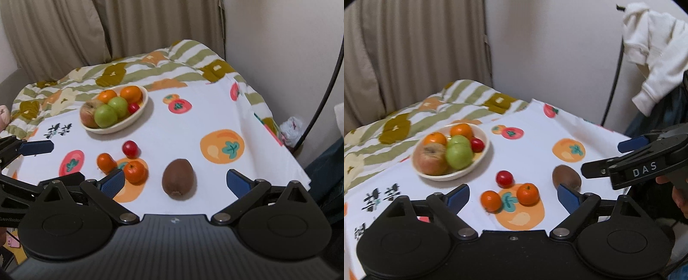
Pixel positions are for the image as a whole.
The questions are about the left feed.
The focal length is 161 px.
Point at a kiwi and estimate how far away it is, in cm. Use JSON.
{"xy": [178, 180], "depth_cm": 22.7}
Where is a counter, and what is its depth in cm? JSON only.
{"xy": [193, 128], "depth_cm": 34.2}
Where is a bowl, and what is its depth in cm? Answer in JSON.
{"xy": [137, 115], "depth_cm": 35.5}
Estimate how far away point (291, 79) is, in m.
0.609
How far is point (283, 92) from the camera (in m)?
0.704
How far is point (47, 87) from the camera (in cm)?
111.6
